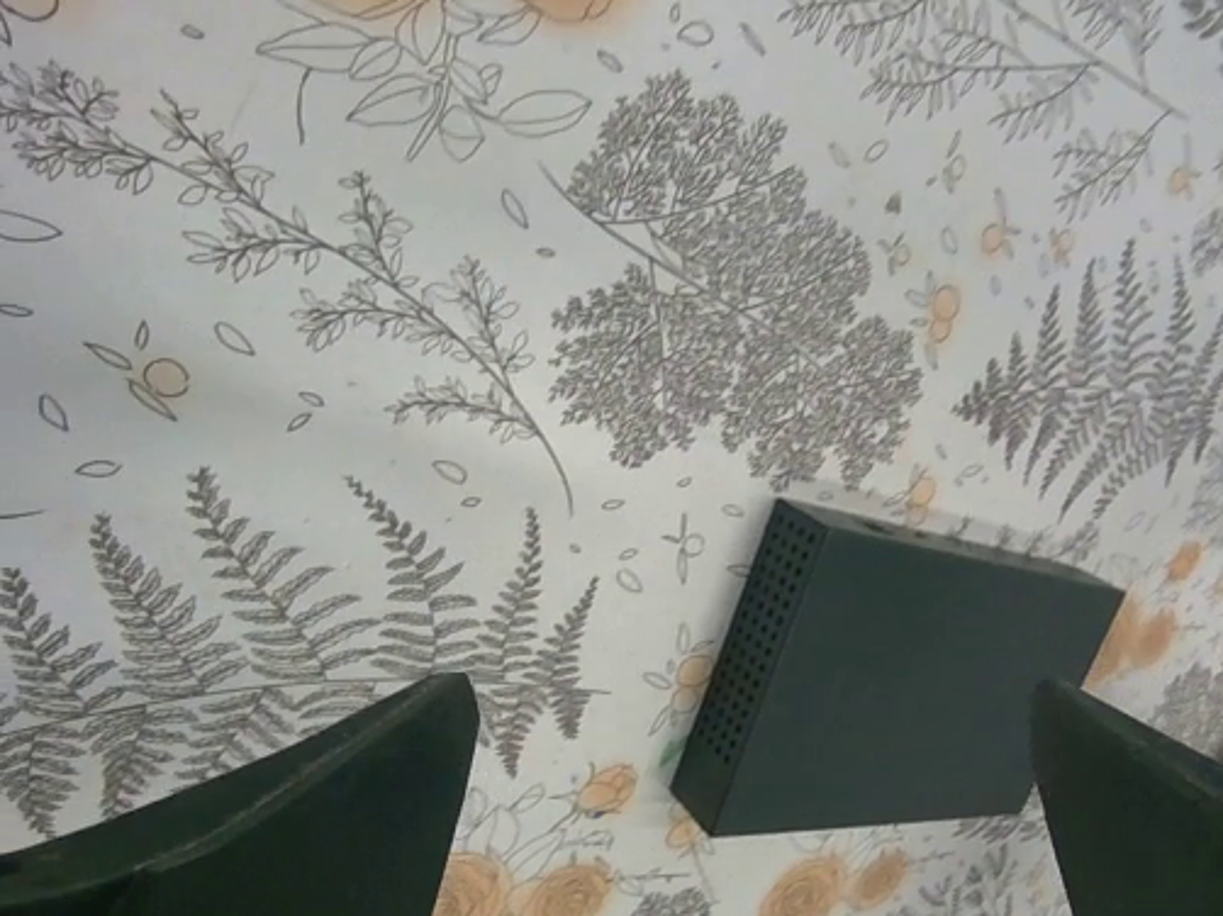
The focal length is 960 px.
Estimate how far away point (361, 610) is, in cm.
21.9
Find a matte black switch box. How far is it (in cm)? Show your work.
Location: (883, 661)
Endpoints: (847, 824), (951, 540)
Span in pixels = √((951 − 847)² + (824 − 540)²) = 302 px
Physical span ≈ 10.0 cm
Depth = focal length × physical span ÷ span in pixels = 960 × 10.0 ÷ 302 = 31.8 cm
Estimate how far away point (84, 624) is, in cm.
18.8
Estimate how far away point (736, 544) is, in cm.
27.4
